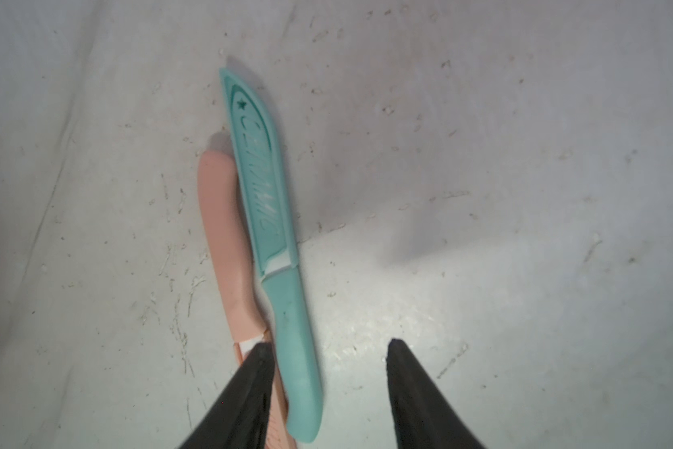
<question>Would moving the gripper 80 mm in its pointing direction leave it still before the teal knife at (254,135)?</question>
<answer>no</answer>
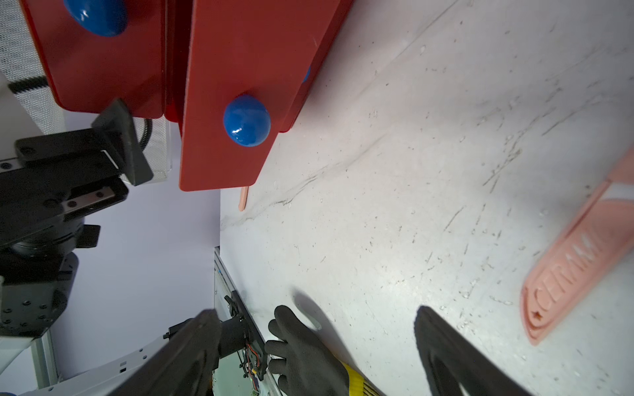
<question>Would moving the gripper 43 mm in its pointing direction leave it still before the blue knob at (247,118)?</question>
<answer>yes</answer>
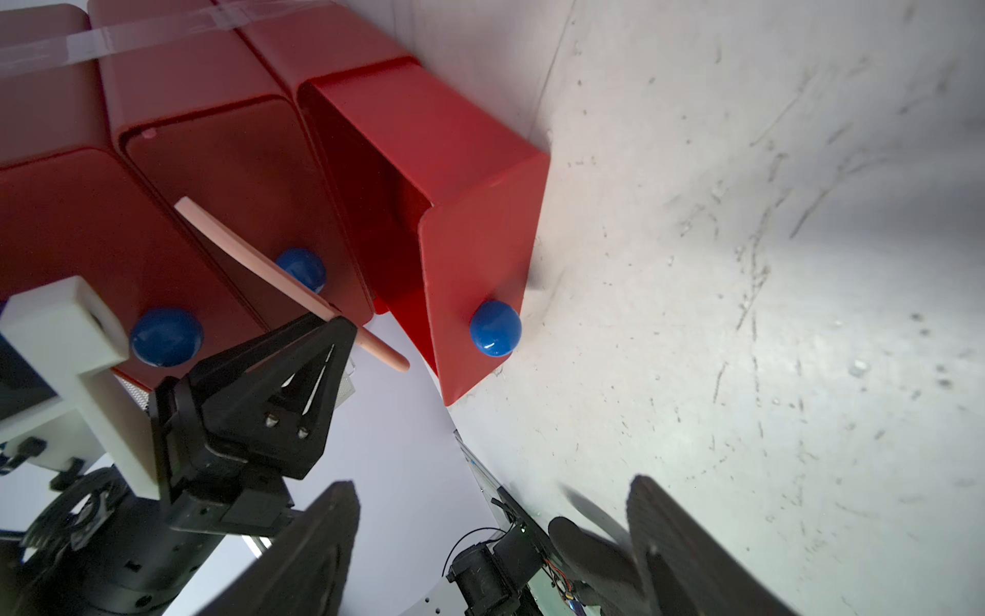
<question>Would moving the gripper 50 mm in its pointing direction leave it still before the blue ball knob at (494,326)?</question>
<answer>yes</answer>
